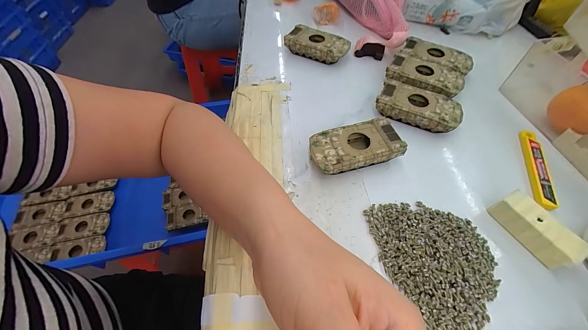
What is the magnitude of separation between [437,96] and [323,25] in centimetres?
25.5

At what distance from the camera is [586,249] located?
20.3 centimetres

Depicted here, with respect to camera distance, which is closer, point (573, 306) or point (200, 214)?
point (573, 306)

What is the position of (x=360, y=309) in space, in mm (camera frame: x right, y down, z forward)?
(29, 64, 110)

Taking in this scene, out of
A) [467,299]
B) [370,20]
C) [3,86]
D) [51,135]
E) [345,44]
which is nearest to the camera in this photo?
[3,86]

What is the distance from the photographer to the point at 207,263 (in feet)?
0.746

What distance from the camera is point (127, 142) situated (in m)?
0.220

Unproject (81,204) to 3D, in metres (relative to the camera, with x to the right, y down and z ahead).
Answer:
(-0.471, 0.087, 0.552)

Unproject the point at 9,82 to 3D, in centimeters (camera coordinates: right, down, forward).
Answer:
(-17.8, -5.2, 15.7)

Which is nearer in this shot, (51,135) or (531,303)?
(51,135)

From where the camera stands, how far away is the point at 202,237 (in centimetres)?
46.5

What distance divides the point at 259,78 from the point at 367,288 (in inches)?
12.73

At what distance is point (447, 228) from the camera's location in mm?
233

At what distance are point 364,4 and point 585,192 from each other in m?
0.401

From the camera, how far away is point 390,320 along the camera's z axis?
4.30 inches

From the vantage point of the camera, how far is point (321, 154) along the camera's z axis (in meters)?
0.264

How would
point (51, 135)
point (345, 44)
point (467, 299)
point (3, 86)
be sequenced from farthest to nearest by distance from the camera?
point (345, 44) > point (467, 299) > point (51, 135) > point (3, 86)

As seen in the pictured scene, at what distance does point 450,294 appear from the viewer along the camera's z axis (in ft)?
0.655

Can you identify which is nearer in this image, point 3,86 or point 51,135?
point 3,86

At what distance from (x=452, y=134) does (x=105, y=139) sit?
363mm

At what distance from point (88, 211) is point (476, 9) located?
0.833 m

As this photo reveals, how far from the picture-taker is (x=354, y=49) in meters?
0.394

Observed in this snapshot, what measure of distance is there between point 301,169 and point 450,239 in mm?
157
